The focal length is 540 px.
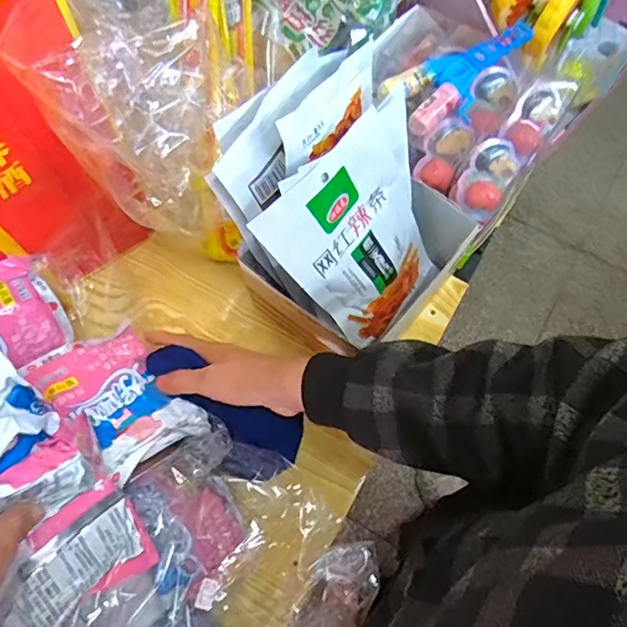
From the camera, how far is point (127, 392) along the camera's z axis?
48.5cm

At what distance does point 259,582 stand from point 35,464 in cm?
25.9

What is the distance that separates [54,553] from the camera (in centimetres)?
36.4

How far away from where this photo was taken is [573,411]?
0.335 meters

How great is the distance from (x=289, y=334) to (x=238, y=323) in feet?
0.197

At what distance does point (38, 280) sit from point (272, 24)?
0.358m

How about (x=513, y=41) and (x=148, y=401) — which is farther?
(x=513, y=41)

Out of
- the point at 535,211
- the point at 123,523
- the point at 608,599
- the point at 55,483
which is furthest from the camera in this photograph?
the point at 535,211

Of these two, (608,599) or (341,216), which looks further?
(341,216)

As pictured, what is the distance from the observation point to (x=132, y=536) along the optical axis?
41.0cm

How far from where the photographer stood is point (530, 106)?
0.558m

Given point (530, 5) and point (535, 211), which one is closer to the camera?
point (530, 5)

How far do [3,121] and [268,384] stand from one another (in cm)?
28.8

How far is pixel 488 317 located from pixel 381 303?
1.092 meters

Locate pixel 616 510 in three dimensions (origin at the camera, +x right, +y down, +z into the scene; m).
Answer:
(0.135, 0.088, 0.235)

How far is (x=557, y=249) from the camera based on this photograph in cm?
162.3

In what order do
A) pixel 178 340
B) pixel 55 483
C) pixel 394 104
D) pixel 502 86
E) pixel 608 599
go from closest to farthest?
pixel 608 599 < pixel 55 483 < pixel 394 104 < pixel 178 340 < pixel 502 86

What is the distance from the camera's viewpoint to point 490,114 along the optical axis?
56.9cm

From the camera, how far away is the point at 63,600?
36.0 cm

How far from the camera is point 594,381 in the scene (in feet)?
1.111

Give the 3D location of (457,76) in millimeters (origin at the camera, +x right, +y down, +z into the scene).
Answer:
(140, -230, 523)

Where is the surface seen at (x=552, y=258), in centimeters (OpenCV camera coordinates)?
(72.3, -16.7, 161.4)

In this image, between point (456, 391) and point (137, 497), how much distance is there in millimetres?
285
